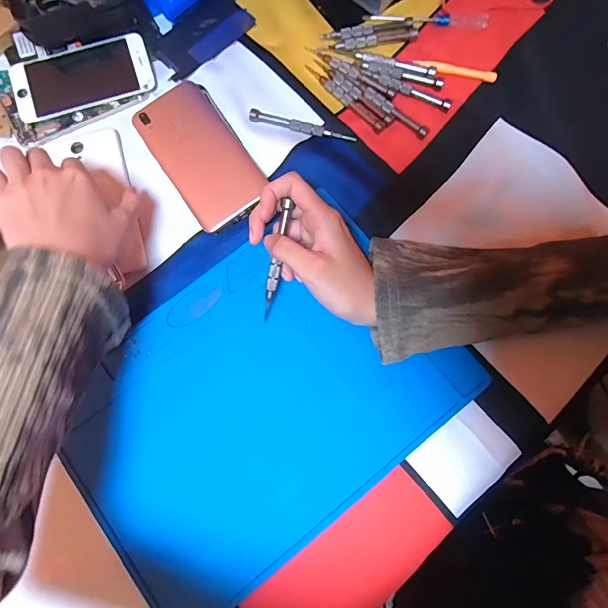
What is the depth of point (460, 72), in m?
0.37
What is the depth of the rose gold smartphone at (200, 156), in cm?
36.3
